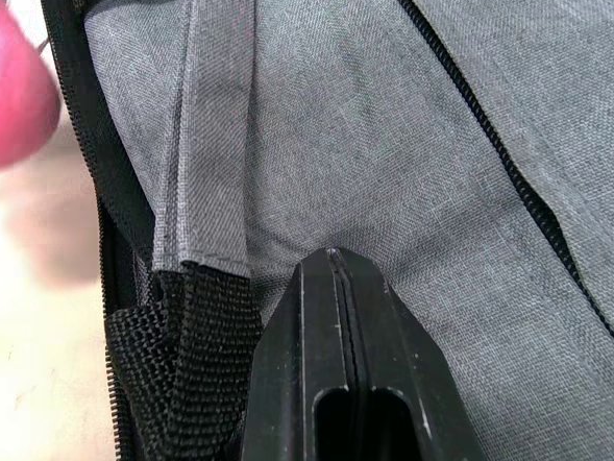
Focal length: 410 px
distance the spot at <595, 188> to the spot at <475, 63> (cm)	3.9
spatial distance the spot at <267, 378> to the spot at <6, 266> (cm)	10.6
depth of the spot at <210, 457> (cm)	7.0
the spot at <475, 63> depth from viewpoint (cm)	9.8
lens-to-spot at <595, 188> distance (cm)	8.2
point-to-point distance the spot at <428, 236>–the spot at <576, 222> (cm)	2.9
